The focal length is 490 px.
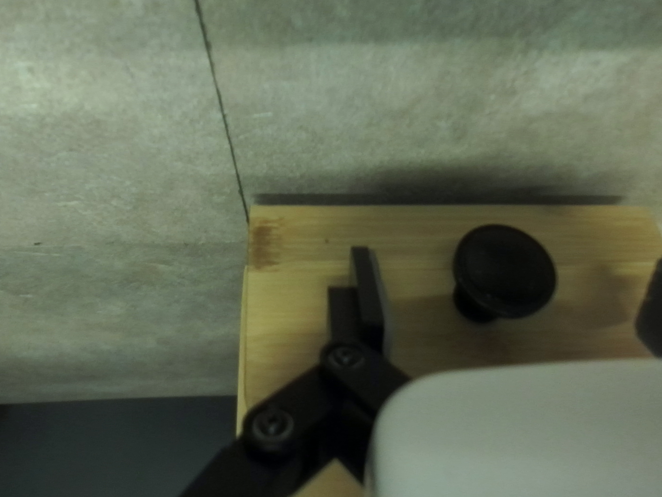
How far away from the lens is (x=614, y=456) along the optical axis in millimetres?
68

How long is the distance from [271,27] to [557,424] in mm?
109

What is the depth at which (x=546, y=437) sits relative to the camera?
0.231 feet

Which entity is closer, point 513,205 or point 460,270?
point 460,270

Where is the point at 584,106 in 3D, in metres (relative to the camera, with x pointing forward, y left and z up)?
(0.158, -0.080, 0.045)

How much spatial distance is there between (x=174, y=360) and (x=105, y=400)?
0.177 m

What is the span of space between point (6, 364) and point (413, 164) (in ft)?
1.149

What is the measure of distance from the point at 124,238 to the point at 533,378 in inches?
7.08

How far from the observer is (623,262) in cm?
18.4

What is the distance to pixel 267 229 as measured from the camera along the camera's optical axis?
175mm

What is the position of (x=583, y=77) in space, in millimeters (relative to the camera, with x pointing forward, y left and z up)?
(147, -74, 50)

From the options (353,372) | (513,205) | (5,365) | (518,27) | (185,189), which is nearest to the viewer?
(353,372)

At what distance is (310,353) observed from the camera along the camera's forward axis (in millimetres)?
155

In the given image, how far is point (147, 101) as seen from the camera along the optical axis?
14.3 centimetres

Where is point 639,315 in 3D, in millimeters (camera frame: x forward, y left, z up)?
(158, -97, -21)

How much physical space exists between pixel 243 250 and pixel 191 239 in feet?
0.081

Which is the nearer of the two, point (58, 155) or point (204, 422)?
point (58, 155)

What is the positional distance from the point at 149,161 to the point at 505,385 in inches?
5.37

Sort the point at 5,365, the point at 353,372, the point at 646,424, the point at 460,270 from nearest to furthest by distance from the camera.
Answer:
the point at 646,424
the point at 353,372
the point at 460,270
the point at 5,365

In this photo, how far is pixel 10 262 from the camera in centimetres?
22.4

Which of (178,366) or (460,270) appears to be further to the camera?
(178,366)

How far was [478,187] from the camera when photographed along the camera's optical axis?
7.62 inches

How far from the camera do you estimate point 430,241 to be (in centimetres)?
18.0
